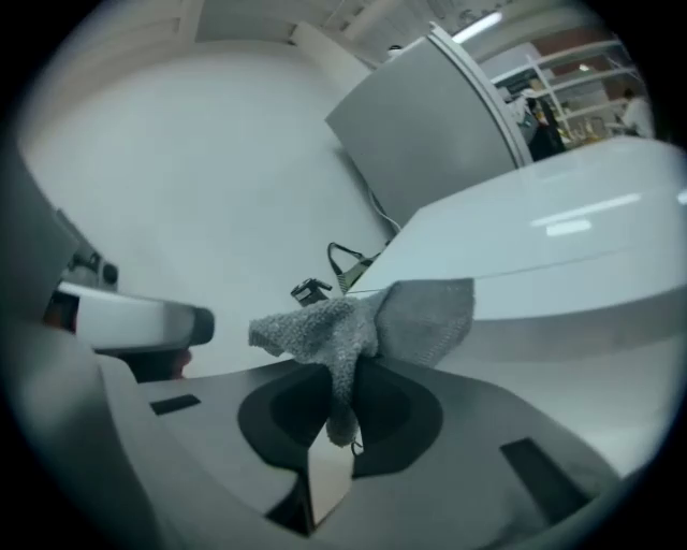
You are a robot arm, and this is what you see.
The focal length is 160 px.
[request] What distance separates the spot at pixel column 274, row 242 from the camera? Report lengths in metres.
[reply] 0.466 m
[request] depth of the spot at pixel column 334, row 271
Report lengths in metres.
[reply] 0.569 m
[request] How much distance separates the camera from the spot at pixel column 246, row 315? Report lengths in metres.
[reply] 0.381 m
[request] If you measured from the camera, would the spot at pixel column 205, row 215 or the spot at pixel column 353, row 268 be closer?
[reply] the spot at pixel column 205, row 215
[request] How much distance separates the camera from the spot at pixel column 349, row 277? Report lengths in metres.
[reply] 0.542 m
[request] How far from the camera would you say the spot at pixel column 259, row 132 is? Report lengths in metres.
[reply] 0.480 m
